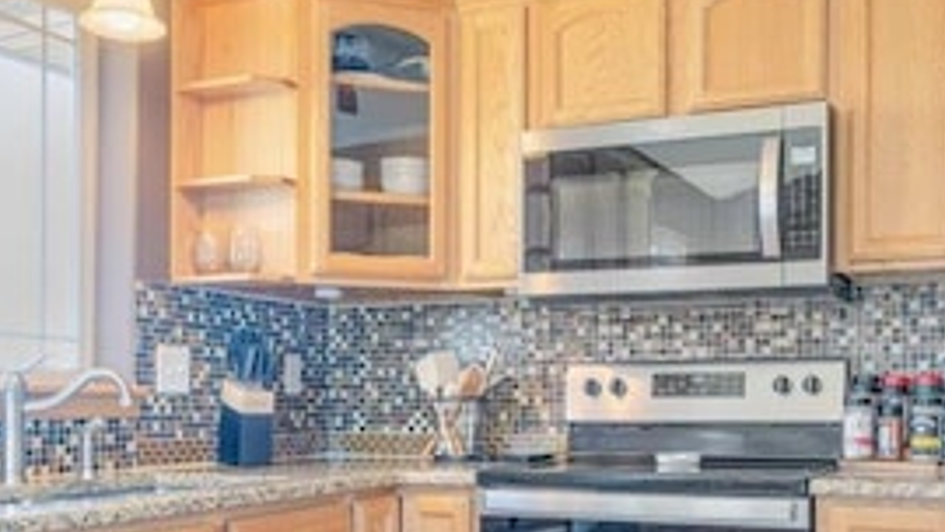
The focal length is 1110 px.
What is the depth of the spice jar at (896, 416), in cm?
275.4
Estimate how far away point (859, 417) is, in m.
2.781
